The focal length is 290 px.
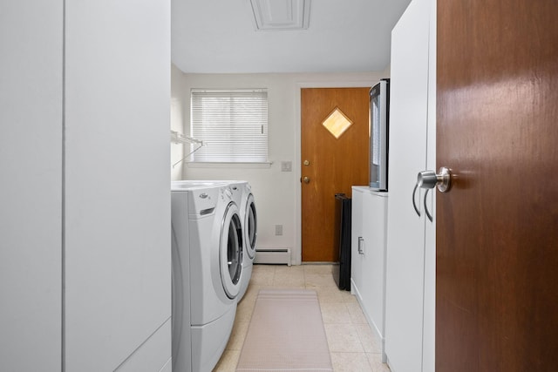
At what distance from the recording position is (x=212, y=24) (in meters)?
2.23

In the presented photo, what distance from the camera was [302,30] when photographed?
231 cm

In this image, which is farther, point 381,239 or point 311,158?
point 311,158

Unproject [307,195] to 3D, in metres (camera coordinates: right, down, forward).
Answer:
(0.33, 0.11, 3.30)

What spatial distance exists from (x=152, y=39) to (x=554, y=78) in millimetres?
806

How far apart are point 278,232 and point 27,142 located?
298 centimetres

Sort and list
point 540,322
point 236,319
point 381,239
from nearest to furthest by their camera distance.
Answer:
point 540,322 → point 381,239 → point 236,319

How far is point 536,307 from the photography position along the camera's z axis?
0.41m

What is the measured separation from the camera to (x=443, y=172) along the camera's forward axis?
707 millimetres

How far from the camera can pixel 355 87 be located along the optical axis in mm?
3240

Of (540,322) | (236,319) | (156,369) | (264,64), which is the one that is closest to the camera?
(540,322)

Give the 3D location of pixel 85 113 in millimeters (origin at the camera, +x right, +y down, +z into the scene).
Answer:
(-341, -127, 500)

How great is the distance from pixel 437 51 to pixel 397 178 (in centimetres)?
66

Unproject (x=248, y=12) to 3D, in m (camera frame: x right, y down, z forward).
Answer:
(-0.22, -1.26, 2.07)

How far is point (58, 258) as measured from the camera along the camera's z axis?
1.49ft

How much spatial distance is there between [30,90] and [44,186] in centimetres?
14

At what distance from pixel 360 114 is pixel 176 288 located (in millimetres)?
2742

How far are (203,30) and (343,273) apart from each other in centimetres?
236

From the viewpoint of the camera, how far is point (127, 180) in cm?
63

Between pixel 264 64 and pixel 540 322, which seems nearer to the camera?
pixel 540 322

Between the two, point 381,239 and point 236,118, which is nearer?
point 381,239

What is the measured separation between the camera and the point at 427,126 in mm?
990

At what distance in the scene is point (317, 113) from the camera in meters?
3.25
